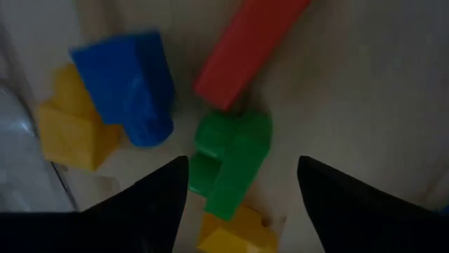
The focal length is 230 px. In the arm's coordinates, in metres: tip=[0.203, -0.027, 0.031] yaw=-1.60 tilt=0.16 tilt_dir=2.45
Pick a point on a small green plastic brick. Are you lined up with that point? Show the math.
Small green plastic brick: pixel (231, 158)
Where the gripper would land: (247, 150)
Error right in the picture ~ -0.008 m
Error up in the picture ~ -0.005 m
Picture right, in the arm's axes = (cos(yaw), sin(yaw)) = (cos(-1.60), sin(-1.60)) = (-0.029, -1.000)
Picture up, in the arm's axes = (-sin(yaw), cos(yaw)) = (1.000, -0.029)
Move = error right * picture right + error up * picture up = -0.008 * (-0.029, -1.000) + (-0.005) * (1.000, -0.029) = (-0.005, 0.008) m
Target = tip + move = (0.203, -0.027) + (-0.005, 0.008) = (0.198, -0.019) m
Distance to move = sqrt((-0.005)**2 + 0.008**2) = 0.009 m
Lined up (within 0.02 m)? 0.009 < 0.02, so yes
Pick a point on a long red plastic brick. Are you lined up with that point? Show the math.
Long red plastic brick: pixel (245, 45)
Where the gripper would land: (247, 150)
Error right in the picture ~ -0.003 m
Error up in the picture ~ 0.052 m
Picture right, in the arm's axes = (cos(yaw), sin(yaw)) = (cos(-1.60), sin(-1.60)) = (-0.029, -1.000)
Picture up, in the arm's axes = (-sin(yaw), cos(yaw)) = (1.000, -0.029)
Move = error right * picture right + error up * picture up = -0.003 * (-0.029, -1.000) + 0.052 * (1.000, -0.029) = (0.052, 0.001) m
Target = tip + move = (0.203, -0.027) + (0.052, 0.001) = (0.255, -0.026) m
Distance to move = sqrt(0.052**2 + 0.001**2) = 0.052 m
Lined up (within 0.02 m)? 0.052 >= 0.02, so no
